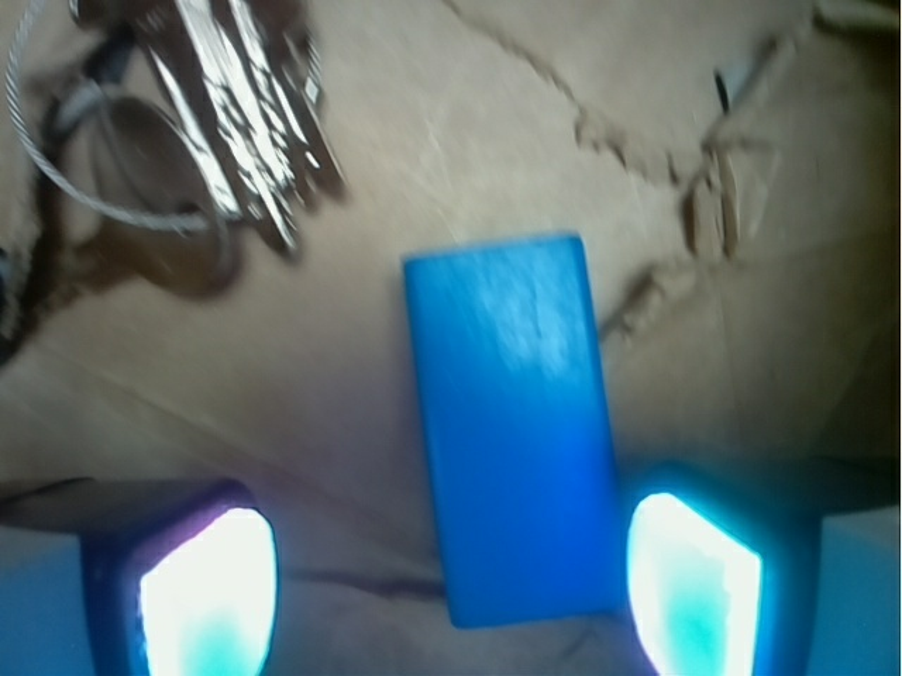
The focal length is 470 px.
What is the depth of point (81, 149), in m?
0.077
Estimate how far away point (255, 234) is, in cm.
8.3
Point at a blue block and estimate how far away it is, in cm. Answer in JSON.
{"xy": [510, 424], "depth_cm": 7.3}
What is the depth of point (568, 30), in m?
0.080
